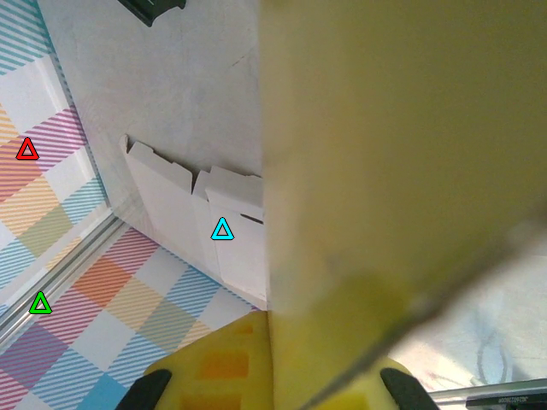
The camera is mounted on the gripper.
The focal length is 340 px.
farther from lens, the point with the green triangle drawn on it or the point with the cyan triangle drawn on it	the point with the green triangle drawn on it
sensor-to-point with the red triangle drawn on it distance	48.5cm
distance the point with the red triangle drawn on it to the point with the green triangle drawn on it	34.7cm
